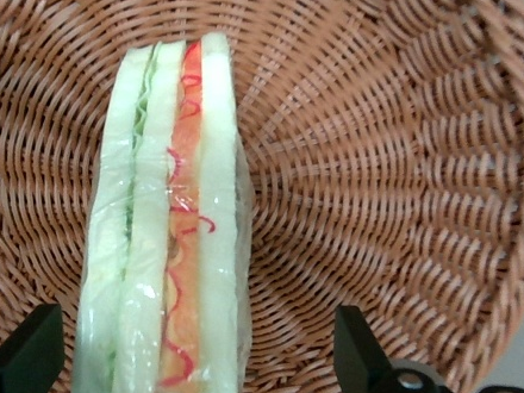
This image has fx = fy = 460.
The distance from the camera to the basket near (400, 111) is 8.7 in.
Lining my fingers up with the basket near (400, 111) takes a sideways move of 3.6 in right.
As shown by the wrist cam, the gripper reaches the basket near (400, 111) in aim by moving up.
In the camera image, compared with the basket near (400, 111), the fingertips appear lower.
